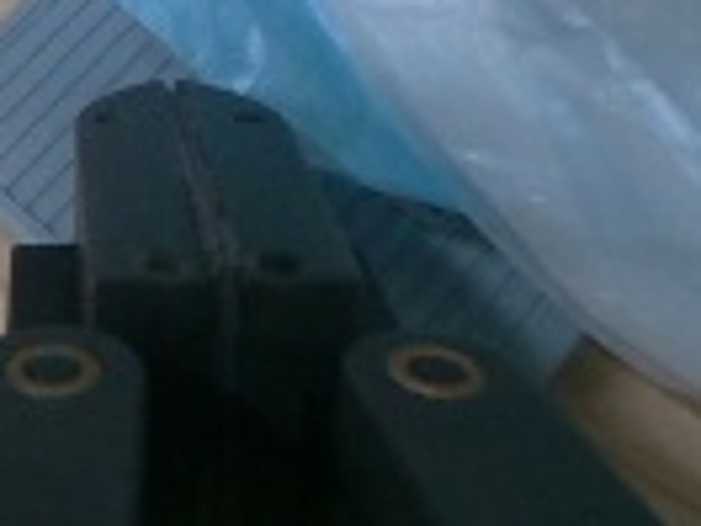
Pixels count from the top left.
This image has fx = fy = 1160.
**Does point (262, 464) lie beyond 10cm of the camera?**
No.

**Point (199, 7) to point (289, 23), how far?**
0.8cm.

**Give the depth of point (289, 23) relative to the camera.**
9.9cm.

